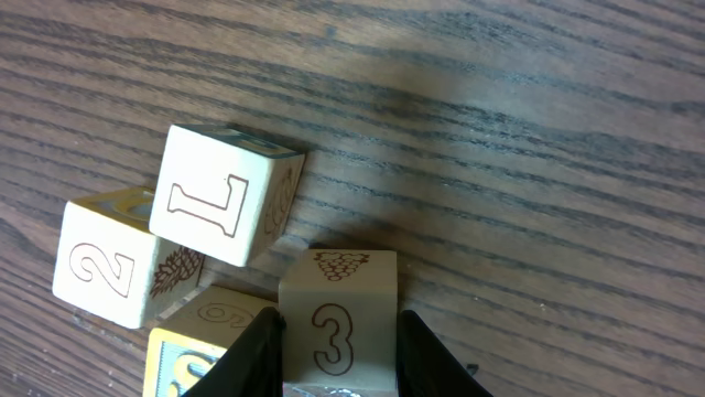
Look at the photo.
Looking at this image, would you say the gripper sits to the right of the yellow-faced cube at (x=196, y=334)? yes
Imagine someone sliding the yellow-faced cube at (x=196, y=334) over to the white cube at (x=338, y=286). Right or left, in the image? right
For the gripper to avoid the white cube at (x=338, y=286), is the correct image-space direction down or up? down
